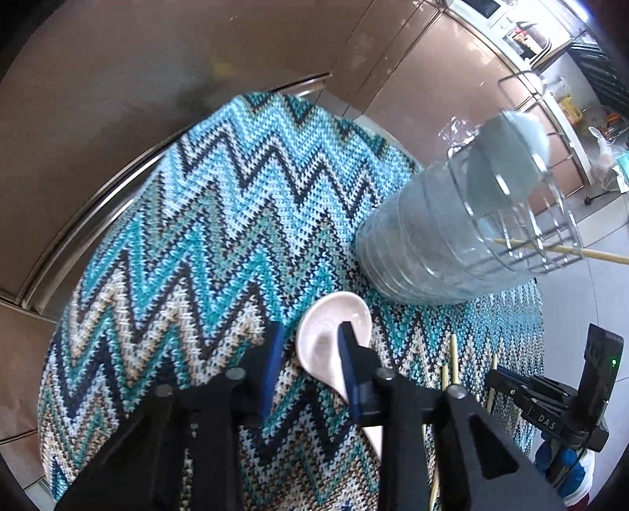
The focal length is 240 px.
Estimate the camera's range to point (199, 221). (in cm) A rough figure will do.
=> Estimated at 13 centimetres.
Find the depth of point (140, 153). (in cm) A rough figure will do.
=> Looks like 15 centimetres.
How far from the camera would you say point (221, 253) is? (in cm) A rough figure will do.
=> That's 13 centimetres.
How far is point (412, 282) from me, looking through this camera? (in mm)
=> The depth is 135 millimetres.
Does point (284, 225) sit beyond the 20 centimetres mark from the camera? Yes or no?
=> no
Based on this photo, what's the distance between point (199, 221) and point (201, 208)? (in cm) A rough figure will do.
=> They're about 1 centimetre apart.
